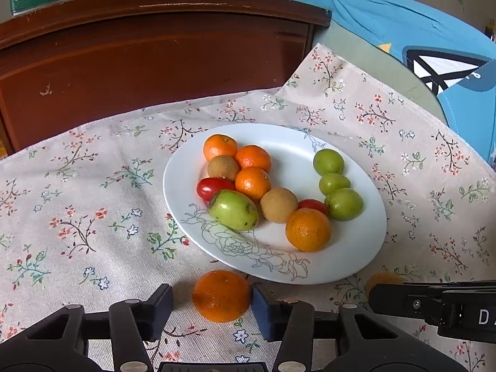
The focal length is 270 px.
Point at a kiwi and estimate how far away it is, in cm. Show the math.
Pixel: (280, 202)
Opposite edges: (266, 219), (290, 190)
Span in the image = sqrt((290 - 266)^2 + (219 - 190)^2) = 38 px
True span ≈ 2.9 cm
Depth = focal length * true span / span in the image = 270 * 2.9 / 38 = 20.6 cm
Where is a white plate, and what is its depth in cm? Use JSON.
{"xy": [262, 251], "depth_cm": 18.5}
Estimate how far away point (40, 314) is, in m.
0.151
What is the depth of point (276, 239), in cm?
20.1
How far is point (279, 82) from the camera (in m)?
0.375
